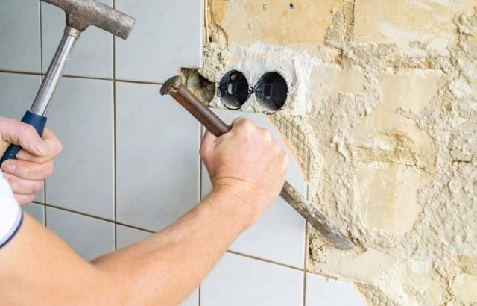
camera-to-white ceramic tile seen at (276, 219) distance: 1.22 metres
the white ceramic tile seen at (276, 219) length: 0.24 metres
